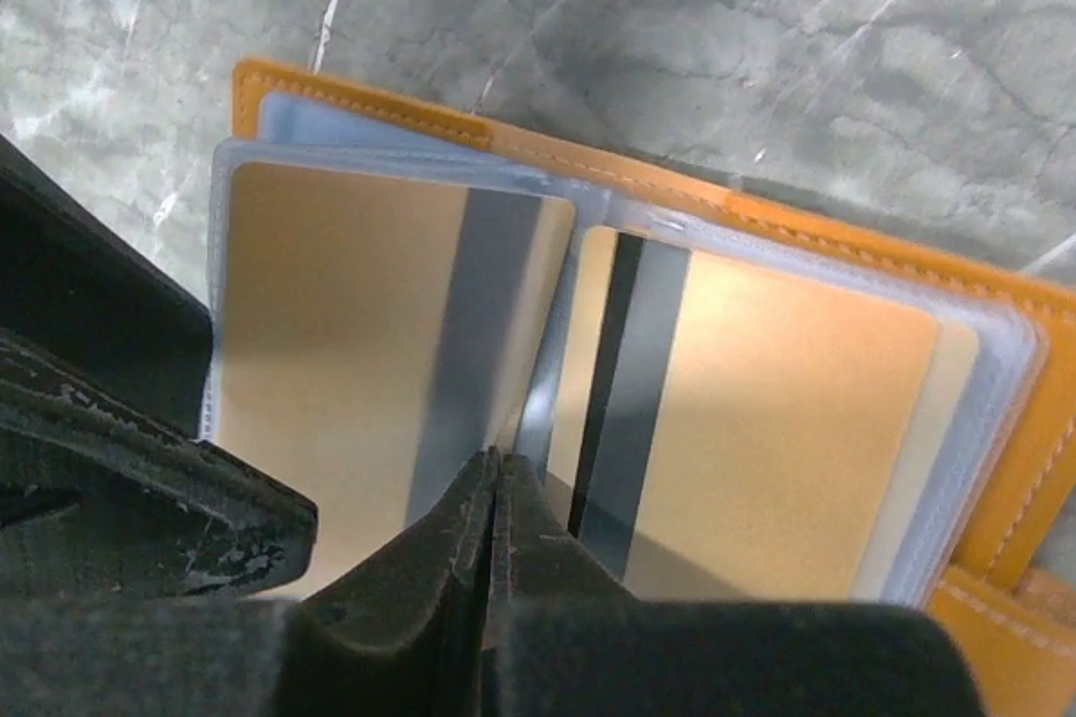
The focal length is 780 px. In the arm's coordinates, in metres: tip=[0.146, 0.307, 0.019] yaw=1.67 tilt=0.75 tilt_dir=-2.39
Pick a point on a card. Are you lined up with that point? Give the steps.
Card: pixel (390, 274)
Spot straight below the gripper: (522, 453)
Offset right in the image ≈ -0.021 m
Offset up in the image ≈ 0.035 m
Image right, in the arm's axes = (cos(yaw), sin(yaw)) = (cos(1.67), sin(1.67)) = (-0.099, 0.995)
Image up, in the arm's axes = (-sin(yaw), cos(yaw)) = (-0.995, -0.099)
Move = offset right × image right + offset up × image up = -0.021 × (-0.099, 0.995) + 0.035 × (-0.995, -0.099) = (-0.033, -0.024) m
New position = tip + move = (0.146, 0.307) + (-0.033, -0.024) = (0.113, 0.283) m
Distance to move = √((-0.033)² + (-0.024)²) = 0.041 m
Lined up (within 0.02 m)? 0.041 ≥ 0.02, so no
